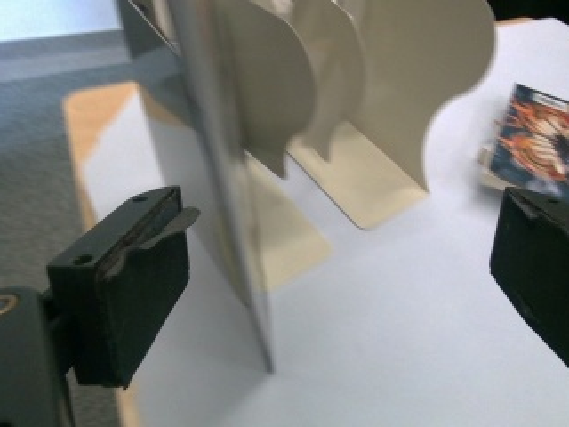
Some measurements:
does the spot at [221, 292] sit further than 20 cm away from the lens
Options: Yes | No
Yes
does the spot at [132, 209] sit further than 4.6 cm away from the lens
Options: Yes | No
Yes
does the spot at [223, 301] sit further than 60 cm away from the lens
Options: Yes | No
No
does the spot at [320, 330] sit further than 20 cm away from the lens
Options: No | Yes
Yes
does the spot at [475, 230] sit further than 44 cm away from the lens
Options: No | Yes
No
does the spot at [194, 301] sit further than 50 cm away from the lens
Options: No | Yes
No
